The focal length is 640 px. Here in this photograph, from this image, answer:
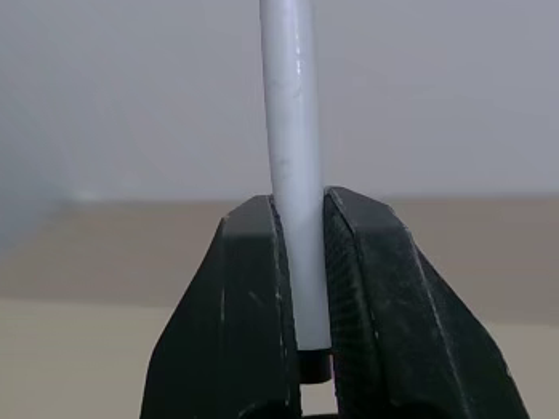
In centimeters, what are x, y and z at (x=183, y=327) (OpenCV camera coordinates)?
(-1.0, 1.2, 6.8)

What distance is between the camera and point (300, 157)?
95mm

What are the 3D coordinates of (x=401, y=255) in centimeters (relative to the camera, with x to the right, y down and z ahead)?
(1.4, 0.5, 7.5)

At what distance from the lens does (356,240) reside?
7.8cm

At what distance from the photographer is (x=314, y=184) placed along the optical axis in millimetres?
94

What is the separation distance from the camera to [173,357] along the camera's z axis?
0.214 ft

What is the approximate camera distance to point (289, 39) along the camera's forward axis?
9.6 centimetres

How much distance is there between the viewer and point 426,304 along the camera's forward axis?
0.069m

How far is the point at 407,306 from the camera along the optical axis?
6.9 cm

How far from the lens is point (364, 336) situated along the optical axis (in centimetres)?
6.7

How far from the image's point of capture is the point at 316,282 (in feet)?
0.304

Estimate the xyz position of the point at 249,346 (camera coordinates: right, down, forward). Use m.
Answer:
(-0.003, 0.014, 0.065)
